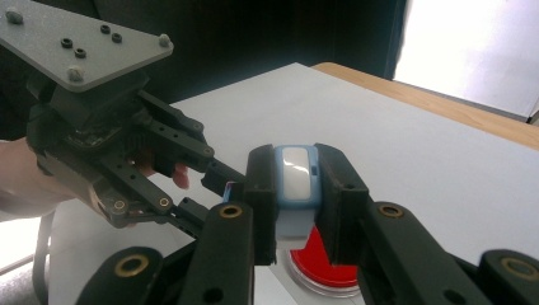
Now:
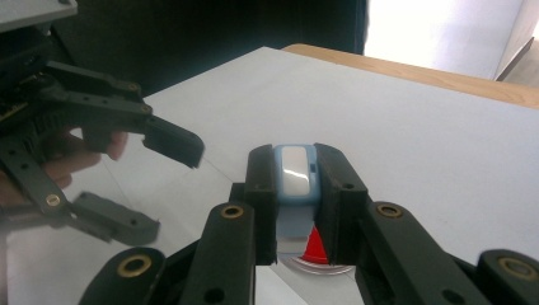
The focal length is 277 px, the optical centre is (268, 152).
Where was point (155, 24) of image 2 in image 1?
[194, 29]
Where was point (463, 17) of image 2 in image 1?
[503, 46]
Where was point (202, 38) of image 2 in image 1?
[237, 46]
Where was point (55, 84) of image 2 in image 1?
moved
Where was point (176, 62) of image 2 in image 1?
[209, 66]
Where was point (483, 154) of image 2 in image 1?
[501, 199]
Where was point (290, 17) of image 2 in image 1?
[324, 31]
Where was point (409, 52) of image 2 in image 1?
[442, 77]
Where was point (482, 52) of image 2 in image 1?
[521, 85]
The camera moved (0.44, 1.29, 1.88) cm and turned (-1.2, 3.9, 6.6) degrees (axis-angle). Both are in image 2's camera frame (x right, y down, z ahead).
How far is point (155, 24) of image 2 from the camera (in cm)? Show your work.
In image 1: (194, 29)
Lens distortion: small
Without the rotation = (194, 29) rotated by (1.2, -3.9, -6.6) degrees = (158, 30)
Parallax in y = 30 − 24 = 6 px, too small to triangulate
Estimated depth ≈ 100.5 cm
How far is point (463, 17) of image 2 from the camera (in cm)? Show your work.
In image 1: (503, 46)
Lens distortion: small
Without the rotation = (503, 46) rotated by (1.2, -3.9, -6.6) degrees = (461, 21)
Parallax in y = 21 − 17 = 4 px, too small to triangulate
Estimated depth ≈ 127.0 cm
